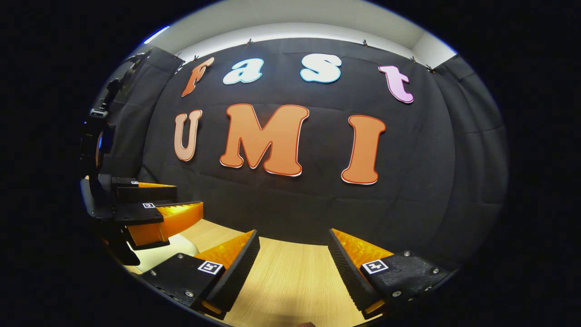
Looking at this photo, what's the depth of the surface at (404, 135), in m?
about 0.485 m
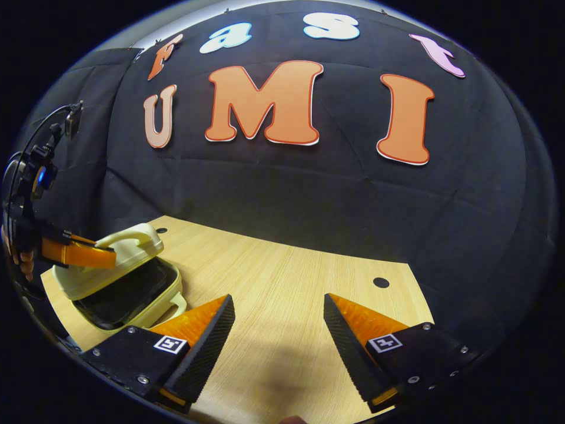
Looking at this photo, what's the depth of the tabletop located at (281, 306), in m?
about 0.394 m
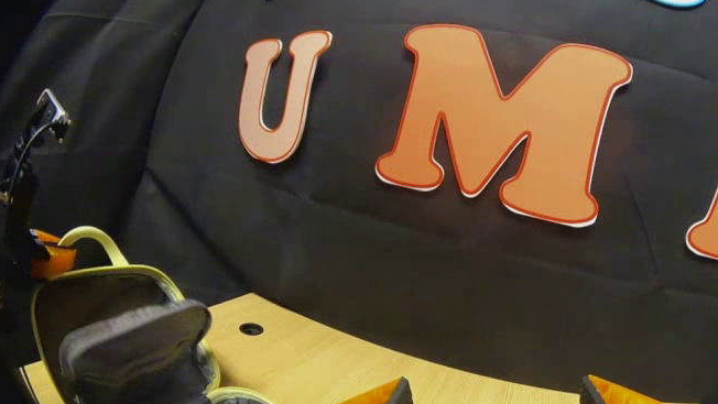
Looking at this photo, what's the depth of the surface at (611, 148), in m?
about 0.410 m
